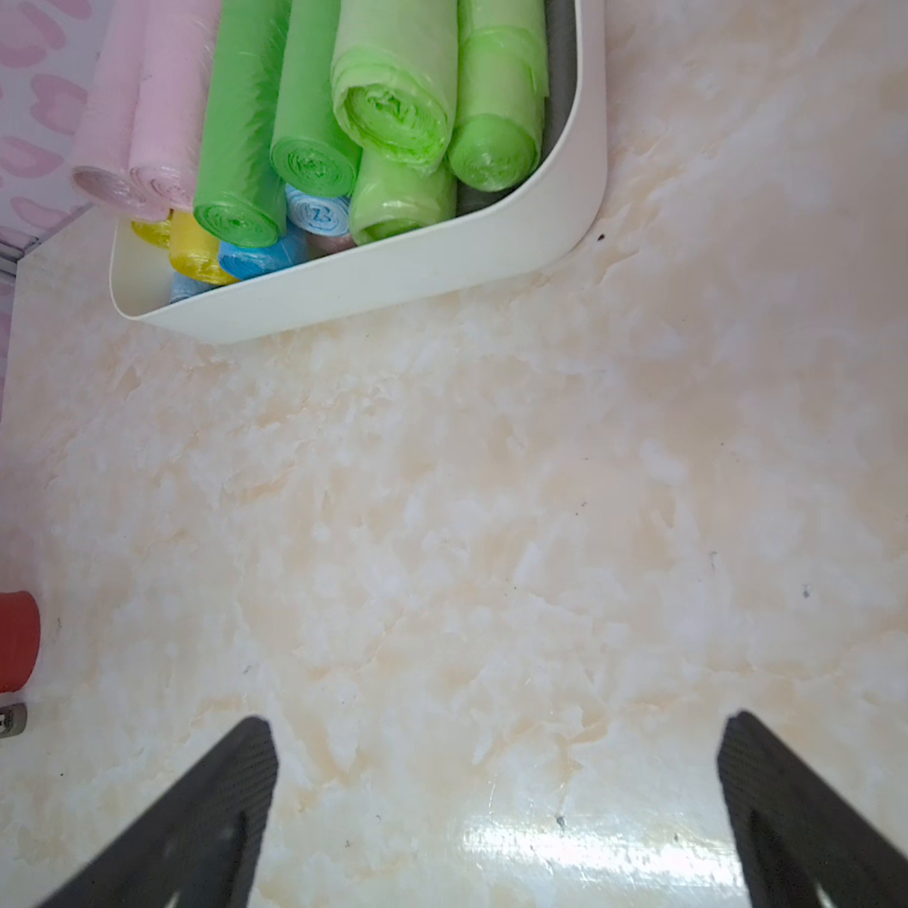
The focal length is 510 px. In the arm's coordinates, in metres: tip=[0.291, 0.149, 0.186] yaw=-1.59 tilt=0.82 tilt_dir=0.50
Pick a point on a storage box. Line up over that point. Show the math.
Storage box: at (365, 284)
Spot straight below the gripper: (660, 647)
Offset right in the picture ~ -0.145 m
Offset up in the picture ~ 0.186 m
Picture right, in the arm's axes = (cos(yaw), sin(yaw)) = (cos(-1.59), sin(-1.59)) = (-0.019, -1.000)
Picture up, in the arm's axes = (-sin(yaw), cos(yaw)) = (1.000, -0.019)
Move = offset right * picture right + offset up * picture up = -0.145 * (-0.019, -1.000) + 0.186 * (1.000, -0.019) = (0.189, 0.141) m
Goal = tip + move = (0.291, 0.149) + (0.189, 0.141) = (0.480, 0.290) m
Distance to move = sqrt(0.189**2 + 0.141**2) = 0.236 m
Lined up before moving (within 0.02 m)? 0.236 >= 0.02, so no
